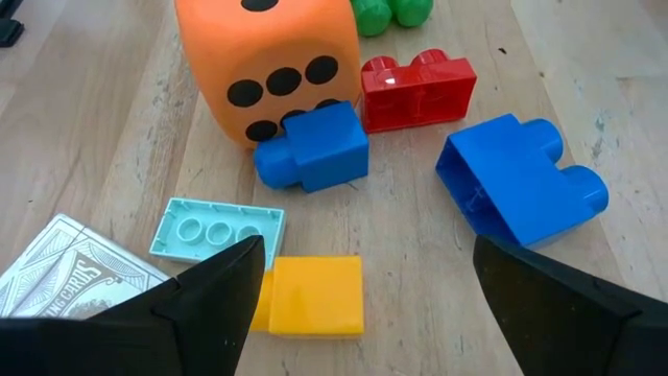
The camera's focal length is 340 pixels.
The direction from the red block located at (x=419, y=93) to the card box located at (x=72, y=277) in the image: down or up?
Down

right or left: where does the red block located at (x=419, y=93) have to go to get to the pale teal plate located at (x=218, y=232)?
Left

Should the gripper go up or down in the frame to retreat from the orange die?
Down

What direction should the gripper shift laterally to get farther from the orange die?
Right

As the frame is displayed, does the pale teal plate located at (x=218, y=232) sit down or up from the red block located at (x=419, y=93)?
Down

